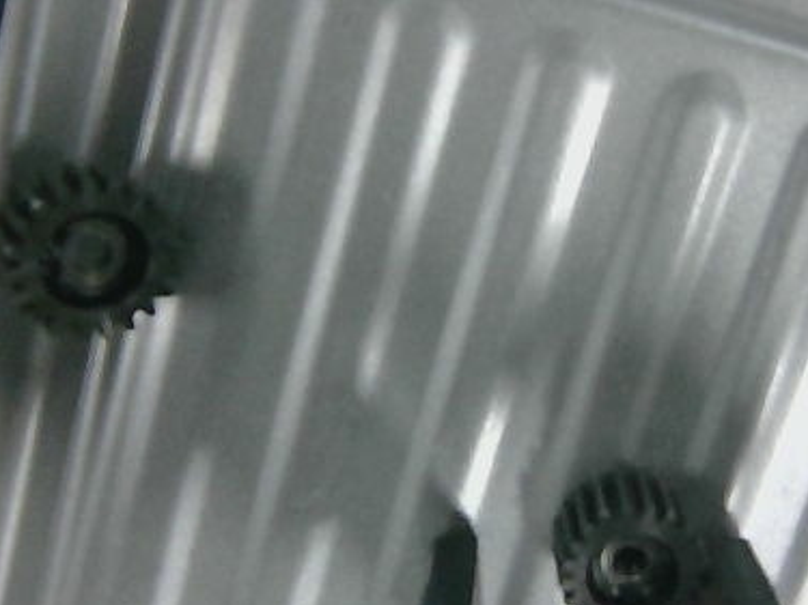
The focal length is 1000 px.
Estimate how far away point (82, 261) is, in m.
0.130
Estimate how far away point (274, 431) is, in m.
0.149
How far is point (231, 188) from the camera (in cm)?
14.2
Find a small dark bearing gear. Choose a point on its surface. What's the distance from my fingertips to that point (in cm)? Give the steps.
Where the fingertips would meet: at (592, 599), depth ≈ 16.0 cm
Small dark bearing gear: at (628, 550), depth ≈ 14.4 cm
Ahead = object depth − fingertip depth = 14.4 − 16.0 = -1.6 cm
Right of the fingertips ≈ 0.4 cm
Down from the fingertips ≈ -1.3 cm
Distance = √(ahead² + right² + down²) = √((-1.6)² + 0.4² + (-1.3)²) = 2.1 cm
